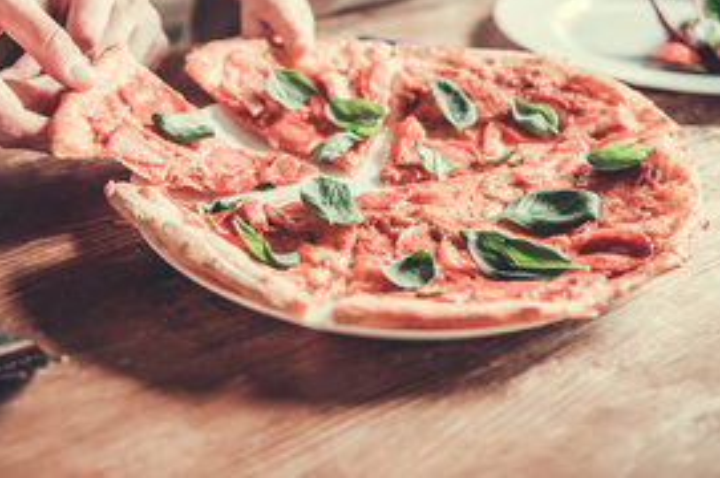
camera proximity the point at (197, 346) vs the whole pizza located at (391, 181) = point at (197, 346)
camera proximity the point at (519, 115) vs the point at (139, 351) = point at (139, 351)
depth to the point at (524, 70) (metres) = 0.898
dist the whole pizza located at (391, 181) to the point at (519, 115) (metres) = 0.094
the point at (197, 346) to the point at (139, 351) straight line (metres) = 0.027
